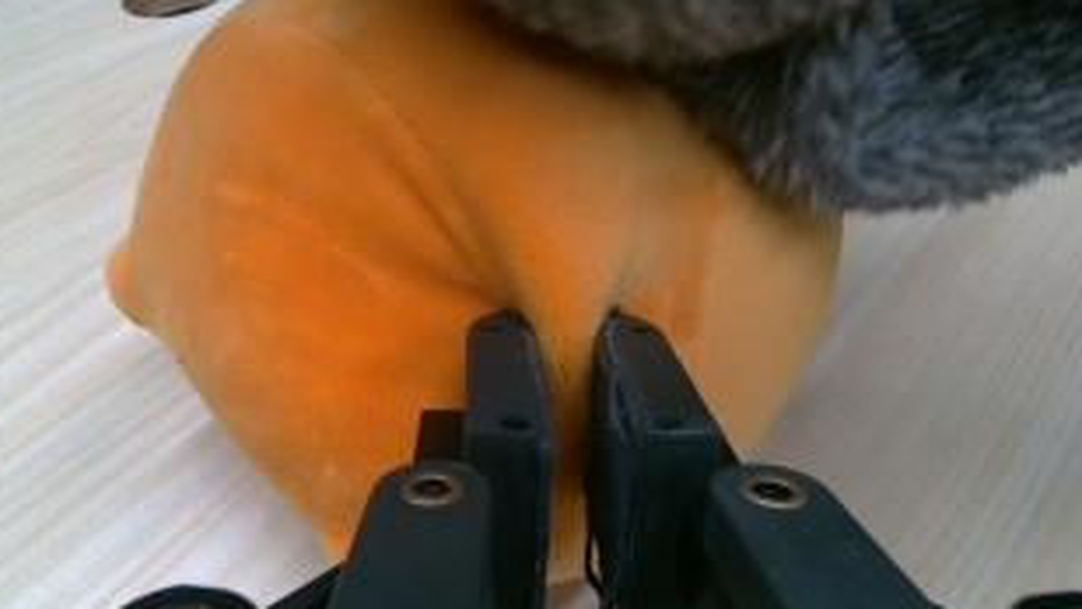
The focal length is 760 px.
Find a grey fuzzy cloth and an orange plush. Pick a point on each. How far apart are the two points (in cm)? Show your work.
Grey fuzzy cloth: at (919, 57), depth ≈ 11.8 cm
Orange plush: at (414, 173), depth ≈ 10.8 cm
Difference in the image plane ≈ 8.0 cm
Depth difference = 11.8 - 10.8 = 1.0 cm
Straight-line distance = √(difference in the image plane² + depth difference²) = √(8.0² + 1.0²) = 8.1 cm
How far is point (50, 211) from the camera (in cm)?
24.9
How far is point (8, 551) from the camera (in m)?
0.17
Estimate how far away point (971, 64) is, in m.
0.12
